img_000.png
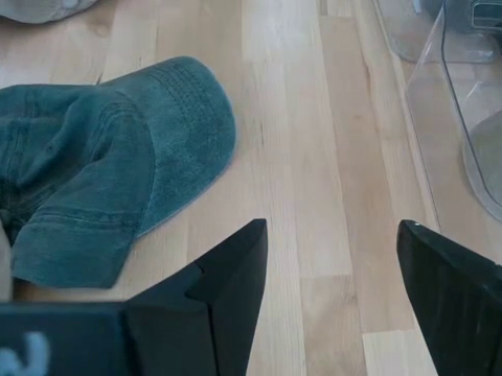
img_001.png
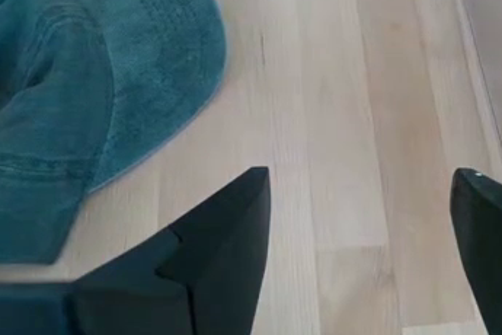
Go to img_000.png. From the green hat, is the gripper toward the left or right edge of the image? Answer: Right
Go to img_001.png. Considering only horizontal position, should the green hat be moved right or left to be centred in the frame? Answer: Right
